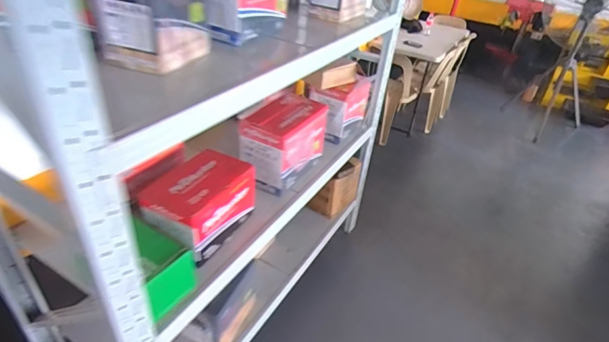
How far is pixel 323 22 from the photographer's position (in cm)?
130.0

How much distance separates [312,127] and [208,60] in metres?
0.472

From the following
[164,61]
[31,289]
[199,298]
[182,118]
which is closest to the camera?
[182,118]

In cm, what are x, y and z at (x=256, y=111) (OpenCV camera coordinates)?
(-16.9, -20.8, 132.8)

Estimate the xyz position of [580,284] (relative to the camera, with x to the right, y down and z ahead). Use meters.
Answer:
(1.523, 0.626, 2.079)

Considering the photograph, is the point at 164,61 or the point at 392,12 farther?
the point at 392,12

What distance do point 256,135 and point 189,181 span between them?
0.908 ft

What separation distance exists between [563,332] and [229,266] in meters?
1.539

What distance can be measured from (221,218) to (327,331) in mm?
875

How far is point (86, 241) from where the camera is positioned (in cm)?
62.2

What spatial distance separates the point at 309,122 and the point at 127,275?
30.43 inches

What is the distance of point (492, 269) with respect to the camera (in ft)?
6.143

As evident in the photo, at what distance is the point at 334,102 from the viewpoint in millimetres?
1582

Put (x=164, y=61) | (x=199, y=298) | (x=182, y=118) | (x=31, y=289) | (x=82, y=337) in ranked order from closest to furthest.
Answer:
(x=182, y=118)
(x=164, y=61)
(x=199, y=298)
(x=31, y=289)
(x=82, y=337)

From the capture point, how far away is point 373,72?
159.2 centimetres

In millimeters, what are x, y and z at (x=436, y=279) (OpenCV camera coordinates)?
(644, 528, 1839)

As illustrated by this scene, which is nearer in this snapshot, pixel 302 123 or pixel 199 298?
pixel 199 298

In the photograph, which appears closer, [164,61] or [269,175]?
[164,61]

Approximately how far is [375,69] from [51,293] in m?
1.426

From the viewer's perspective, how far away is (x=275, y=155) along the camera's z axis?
123.5 cm

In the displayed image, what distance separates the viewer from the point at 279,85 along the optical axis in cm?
91.6

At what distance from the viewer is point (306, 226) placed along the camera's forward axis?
1.777 metres

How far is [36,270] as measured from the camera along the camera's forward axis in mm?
1158
